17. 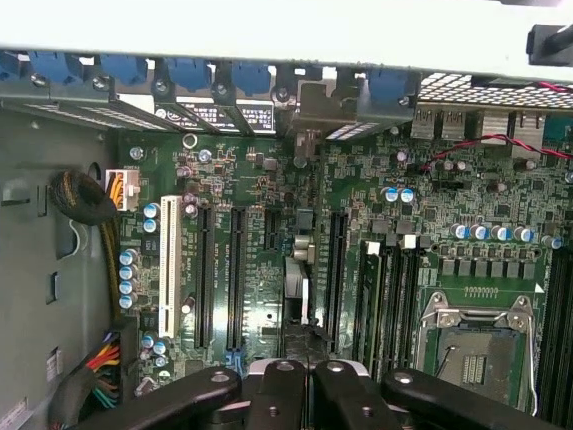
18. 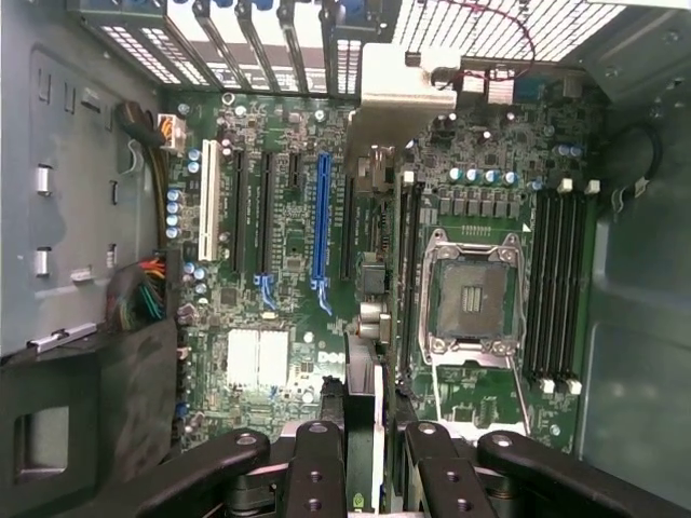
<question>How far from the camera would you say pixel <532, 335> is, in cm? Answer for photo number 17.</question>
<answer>About 25.5 cm.</answer>
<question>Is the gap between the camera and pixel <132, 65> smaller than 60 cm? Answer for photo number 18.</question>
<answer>Yep.</answer>
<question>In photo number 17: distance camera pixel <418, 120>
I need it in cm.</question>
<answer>About 22.5 cm.</answer>
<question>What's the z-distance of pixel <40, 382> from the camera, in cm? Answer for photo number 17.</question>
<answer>About 18.2 cm.</answer>
